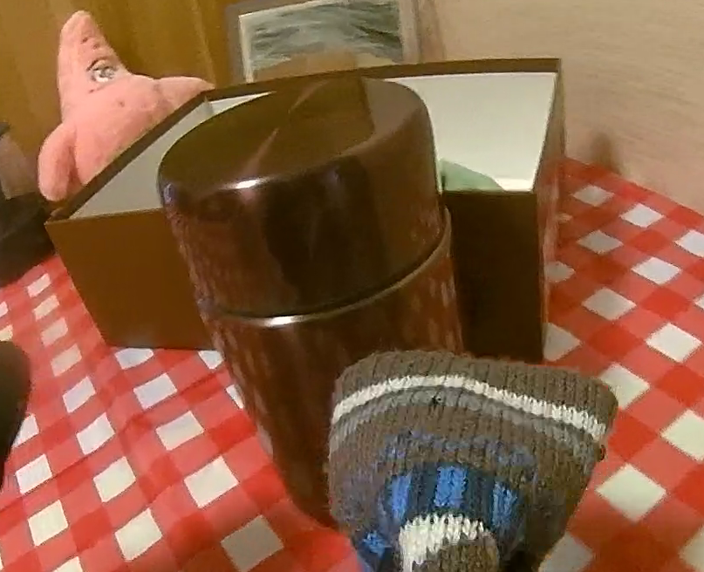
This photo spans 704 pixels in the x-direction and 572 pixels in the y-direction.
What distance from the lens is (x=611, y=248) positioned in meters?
0.467

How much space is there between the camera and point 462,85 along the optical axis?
53.6 centimetres

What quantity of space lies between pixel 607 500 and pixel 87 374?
0.391 meters

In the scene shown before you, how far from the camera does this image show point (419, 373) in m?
0.153

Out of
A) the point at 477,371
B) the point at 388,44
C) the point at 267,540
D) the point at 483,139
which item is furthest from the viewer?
the point at 388,44

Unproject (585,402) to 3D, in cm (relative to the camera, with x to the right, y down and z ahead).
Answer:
(5.4, 2.6, 14.4)

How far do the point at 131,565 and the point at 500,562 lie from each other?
28.9 cm

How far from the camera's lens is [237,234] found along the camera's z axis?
8.71 inches

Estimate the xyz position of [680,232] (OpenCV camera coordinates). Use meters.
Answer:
(0.254, -0.050, 0.468)

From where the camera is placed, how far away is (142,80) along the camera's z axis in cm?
67.8

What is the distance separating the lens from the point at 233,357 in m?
0.267

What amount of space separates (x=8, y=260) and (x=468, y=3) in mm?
556

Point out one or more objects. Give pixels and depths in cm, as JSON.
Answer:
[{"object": "dark brown canister", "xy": [316, 243], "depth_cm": 22.1}]

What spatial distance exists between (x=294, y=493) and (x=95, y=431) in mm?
190

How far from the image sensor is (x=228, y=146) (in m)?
0.243

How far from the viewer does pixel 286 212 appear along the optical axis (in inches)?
8.44

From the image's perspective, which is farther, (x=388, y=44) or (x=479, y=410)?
(x=388, y=44)

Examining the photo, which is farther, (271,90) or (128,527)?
(271,90)
